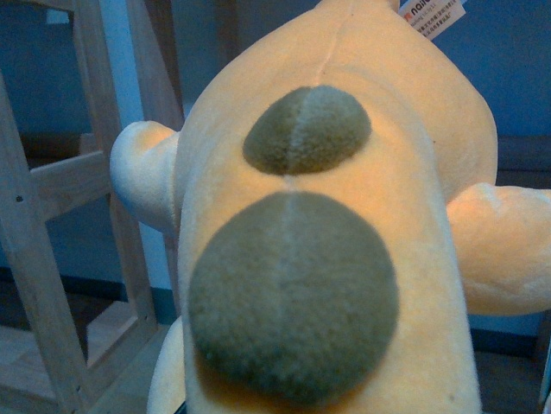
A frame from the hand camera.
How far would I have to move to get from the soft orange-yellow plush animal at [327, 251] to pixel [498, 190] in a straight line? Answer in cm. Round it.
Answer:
Just about 7 cm.
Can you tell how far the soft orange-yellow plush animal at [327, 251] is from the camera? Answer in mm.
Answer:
Roughly 64 mm.
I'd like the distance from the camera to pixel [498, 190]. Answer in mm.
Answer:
106 mm or so.
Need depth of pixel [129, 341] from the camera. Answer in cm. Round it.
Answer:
Close to 77 cm.
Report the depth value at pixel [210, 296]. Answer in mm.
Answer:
I'd say 66 mm.
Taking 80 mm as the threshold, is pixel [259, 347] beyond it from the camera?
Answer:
nope
